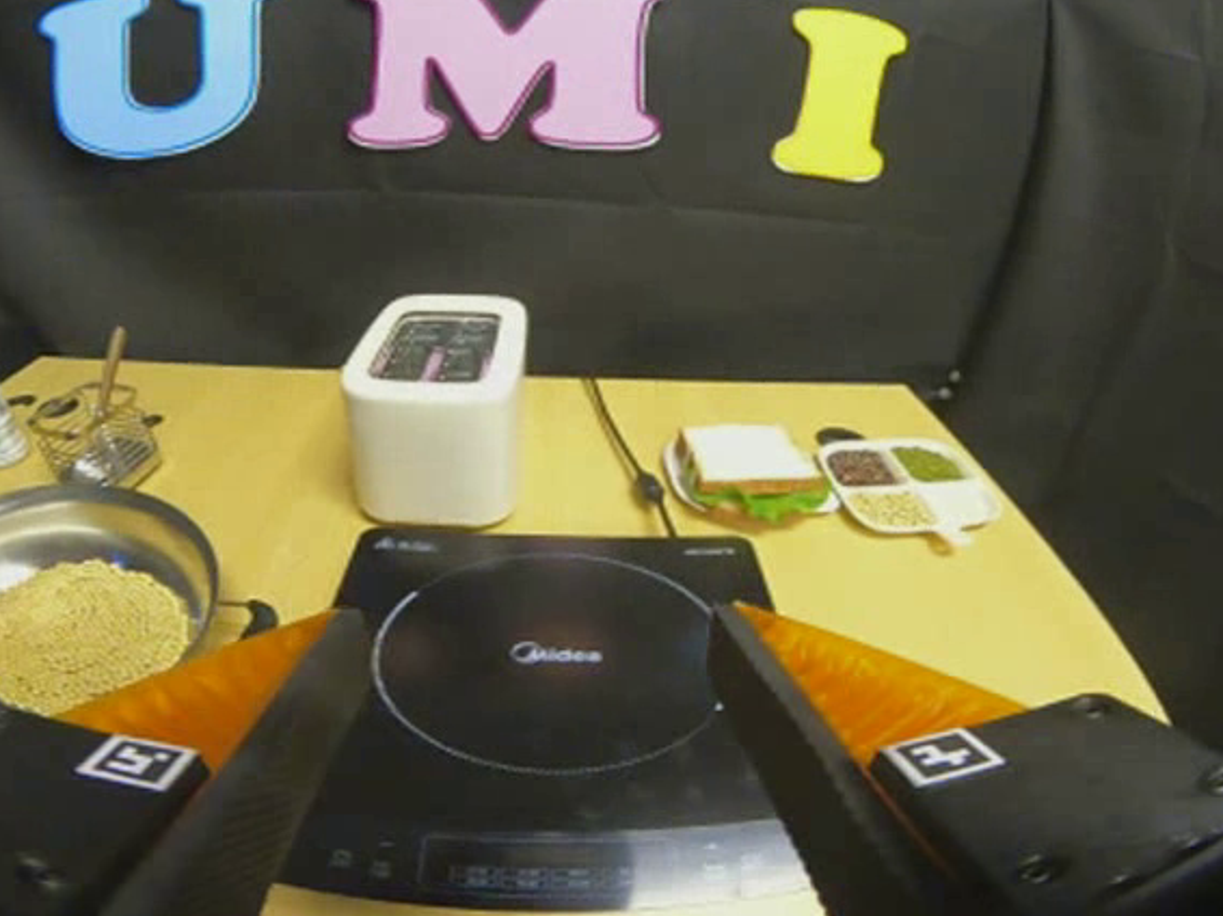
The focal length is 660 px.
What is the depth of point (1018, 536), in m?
0.448
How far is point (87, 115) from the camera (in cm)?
62.3
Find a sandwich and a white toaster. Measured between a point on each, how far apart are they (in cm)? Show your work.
Sandwich: pixel (746, 467), depth ≈ 49.6 cm
White toaster: pixel (435, 409), depth ≈ 42.4 cm
Difference across the image ≈ 23.7 cm
Depth difference = 49.6 - 42.4 = 7.2 cm
Straight-line distance = sqrt(difference across the image^2 + depth difference^2) = sqrt(23.7^2 + 7.2^2) = 24.8 cm
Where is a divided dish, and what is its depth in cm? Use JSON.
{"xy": [906, 487], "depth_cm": 51.1}
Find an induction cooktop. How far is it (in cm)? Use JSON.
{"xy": [534, 694], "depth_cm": 31.0}
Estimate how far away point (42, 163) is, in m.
0.648
